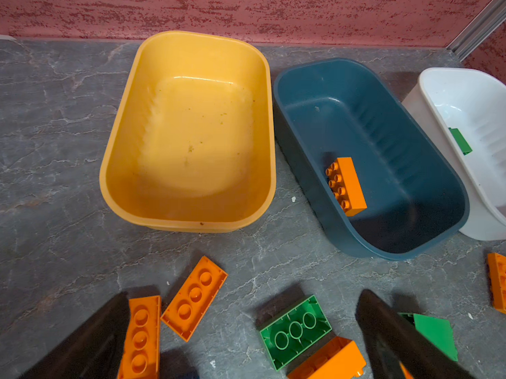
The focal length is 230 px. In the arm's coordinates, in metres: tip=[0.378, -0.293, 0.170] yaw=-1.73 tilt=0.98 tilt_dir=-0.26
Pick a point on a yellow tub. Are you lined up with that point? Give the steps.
Yellow tub: at (188, 169)
Where the gripper would land if it went straight down: (218, 309)
Gap right in the image ~ -0.044 m
Gap up in the image ~ 0.144 m
Image right, in the arm's axes = (cos(yaw), sin(yaw)) = (cos(-1.73), sin(-1.73)) = (-0.159, -0.987)
Image up, in the arm's axes = (-sin(yaw), cos(yaw)) = (0.987, -0.159)
Move = gap right * image right + gap up * image up = -0.044 * (-0.159, -0.987) + 0.144 * (0.987, -0.159) = (0.149, 0.021) m
Target = tip + move = (0.378, -0.293) + (0.149, 0.021) = (0.527, -0.272) m
Length of the move = sqrt(0.149**2 + 0.021**2) = 0.150 m
Lined up (within 0.02 m)? 0.150 >= 0.02, so no
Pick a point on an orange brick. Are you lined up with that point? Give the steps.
Orange brick: at (185, 311)
Where the gripper would land if it went straight down: (218, 309)
Gap right in the image ~ -0.031 m
Gap up in the image ~ -0.002 m
Image right, in the arm's axes = (cos(yaw), sin(yaw)) = (cos(-1.73), sin(-1.73)) = (-0.159, -0.987)
Image up, in the arm's axes = (-sin(yaw), cos(yaw)) = (0.987, -0.159)
Move = gap right * image right + gap up * image up = -0.031 * (-0.159, -0.987) + (-0.002) * (0.987, -0.159) = (0.003, 0.031) m
Target = tip + move = (0.378, -0.293) + (0.003, 0.031) = (0.381, -0.262) m
Length of the move = sqrt(0.003**2 + 0.031**2) = 0.031 m
Lined up (within 0.02 m)? 0.031 >= 0.02, so no
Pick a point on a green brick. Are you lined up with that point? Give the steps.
Green brick: at (294, 331)
Where the gripper would land if it went straight down: (218, 309)
Gap right in the image ~ 0.073 m
Gap up in the image ~ -0.018 m
Image right, in the arm's axes = (cos(yaw), sin(yaw)) = (cos(-1.73), sin(-1.73)) = (-0.159, -0.987)
Image up, in the arm's axes = (-sin(yaw), cos(yaw)) = (0.987, -0.159)
Move = gap right * image right + gap up * image up = 0.073 * (-0.159, -0.987) + (-0.018) * (0.987, -0.159) = (-0.029, -0.069) m
Target = tip + move = (0.378, -0.293) + (-0.029, -0.069) = (0.349, -0.362) m
Length of the move = sqrt((-0.029)**2 + (-0.069)**2) = 0.075 m
Lined up (within 0.02 m)? 0.075 >= 0.02, so no
